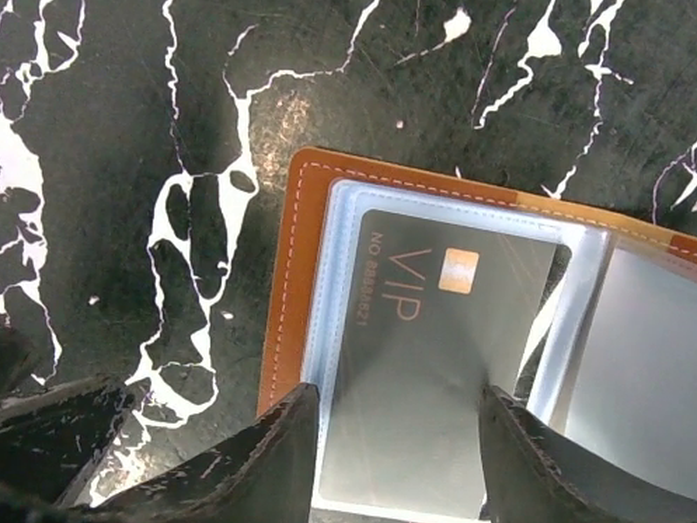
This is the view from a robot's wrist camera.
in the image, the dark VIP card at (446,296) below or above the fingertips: Above.
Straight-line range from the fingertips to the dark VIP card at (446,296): 3 centimetres.
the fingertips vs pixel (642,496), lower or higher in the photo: Higher.
